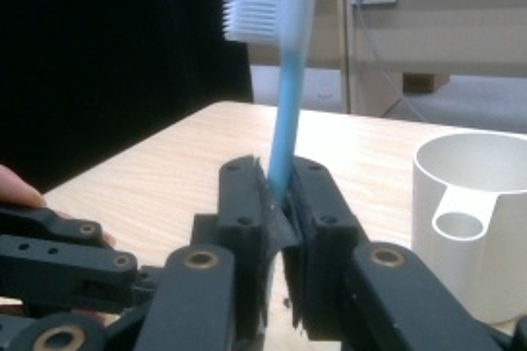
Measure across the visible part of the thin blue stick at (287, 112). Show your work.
Real size: about 3.2 cm
Edge pixels: (277, 200), (294, 53)
Size in pixels = sqrt((294 - 277)^2 + (200 - 53)^2) = 148 px
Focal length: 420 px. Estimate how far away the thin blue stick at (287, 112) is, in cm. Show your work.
Depth = focal length * real size / size in pixels = 420 * 3.2 / 148 = 9.1 cm
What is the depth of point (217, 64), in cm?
140.3
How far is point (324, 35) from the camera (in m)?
1.61
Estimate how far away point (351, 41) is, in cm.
153.7
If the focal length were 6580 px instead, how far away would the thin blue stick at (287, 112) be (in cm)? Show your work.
Depth = focal length * real size / size in pixels = 6580 * 3.2 / 148 = 142.3 cm
